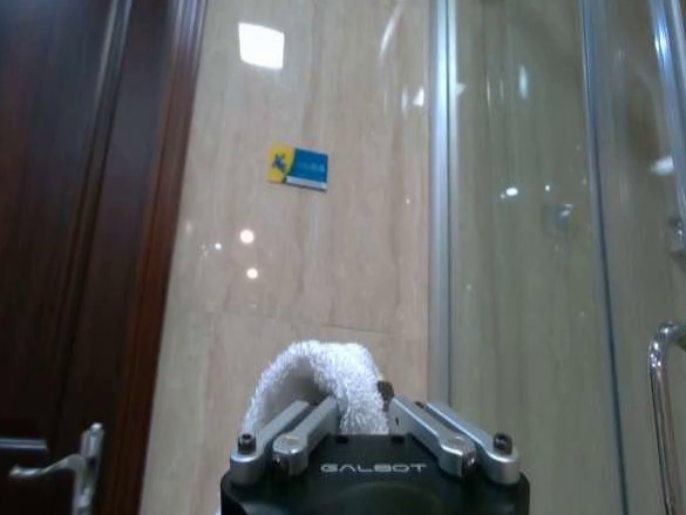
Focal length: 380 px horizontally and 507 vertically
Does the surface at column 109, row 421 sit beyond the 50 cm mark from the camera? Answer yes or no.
Yes
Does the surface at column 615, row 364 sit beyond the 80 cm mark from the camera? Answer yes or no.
No
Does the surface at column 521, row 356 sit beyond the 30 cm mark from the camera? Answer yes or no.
Yes
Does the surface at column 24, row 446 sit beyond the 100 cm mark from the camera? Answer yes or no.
No
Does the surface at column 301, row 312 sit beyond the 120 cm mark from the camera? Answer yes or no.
No
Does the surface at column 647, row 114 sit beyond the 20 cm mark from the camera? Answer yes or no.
Yes
